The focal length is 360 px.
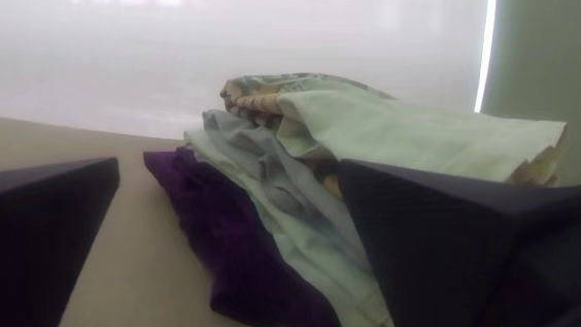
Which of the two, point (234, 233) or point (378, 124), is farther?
point (234, 233)

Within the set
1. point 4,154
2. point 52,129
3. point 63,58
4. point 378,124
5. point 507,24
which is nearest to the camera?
point 378,124

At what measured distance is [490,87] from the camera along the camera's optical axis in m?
0.75

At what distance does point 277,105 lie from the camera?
250 mm

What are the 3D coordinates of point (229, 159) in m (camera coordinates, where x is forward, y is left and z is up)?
(0.295, 0.051, 0.003)

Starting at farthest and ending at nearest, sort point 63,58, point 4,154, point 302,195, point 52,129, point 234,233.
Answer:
point 63,58, point 52,129, point 4,154, point 234,233, point 302,195

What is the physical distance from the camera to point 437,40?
679 mm

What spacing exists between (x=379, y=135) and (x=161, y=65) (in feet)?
1.80

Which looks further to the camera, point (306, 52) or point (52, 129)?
point (306, 52)

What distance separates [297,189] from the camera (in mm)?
235

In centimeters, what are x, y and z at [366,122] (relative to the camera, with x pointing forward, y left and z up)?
(19.8, -4.3, 2.2)

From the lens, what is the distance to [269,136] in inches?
10.31

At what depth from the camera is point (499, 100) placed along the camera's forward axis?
73.1cm

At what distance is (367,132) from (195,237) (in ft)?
0.64

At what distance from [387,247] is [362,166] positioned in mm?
24

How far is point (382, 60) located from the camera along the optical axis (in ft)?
2.23

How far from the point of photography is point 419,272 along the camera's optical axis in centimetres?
7.6

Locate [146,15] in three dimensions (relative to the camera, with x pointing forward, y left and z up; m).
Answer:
(0.576, 0.265, 0.268)

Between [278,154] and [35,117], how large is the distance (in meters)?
0.65

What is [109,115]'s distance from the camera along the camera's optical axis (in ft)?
2.10

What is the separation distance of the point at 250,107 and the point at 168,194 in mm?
156

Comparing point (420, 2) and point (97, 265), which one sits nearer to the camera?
point (97, 265)

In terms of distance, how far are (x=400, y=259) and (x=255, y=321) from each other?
0.19 meters
